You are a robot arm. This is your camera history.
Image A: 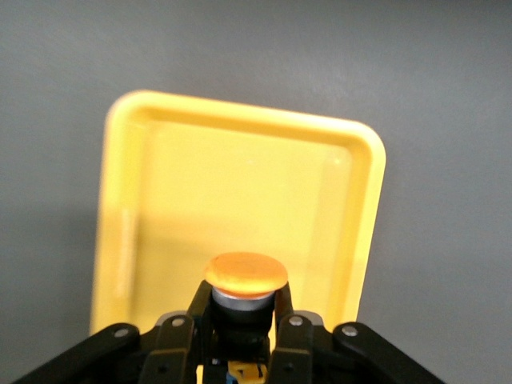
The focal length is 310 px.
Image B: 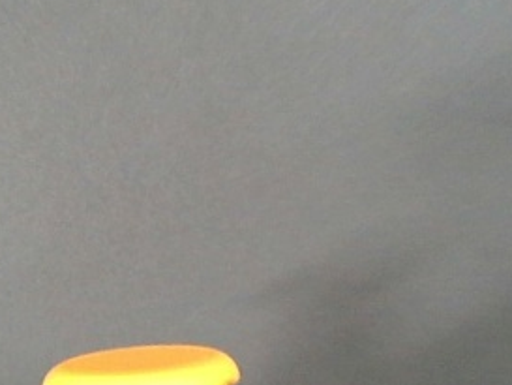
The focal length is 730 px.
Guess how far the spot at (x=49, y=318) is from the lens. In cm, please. 23.7 cm.
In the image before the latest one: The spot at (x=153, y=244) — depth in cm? 32.8 cm.
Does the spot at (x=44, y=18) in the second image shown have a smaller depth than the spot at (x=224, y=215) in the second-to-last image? Yep.
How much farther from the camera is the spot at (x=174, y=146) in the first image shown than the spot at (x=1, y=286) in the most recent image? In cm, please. 8.1 cm.
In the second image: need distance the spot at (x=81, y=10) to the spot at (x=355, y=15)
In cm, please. 8.6 cm.
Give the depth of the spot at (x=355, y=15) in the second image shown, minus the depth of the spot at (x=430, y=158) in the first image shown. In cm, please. -8.6 cm.
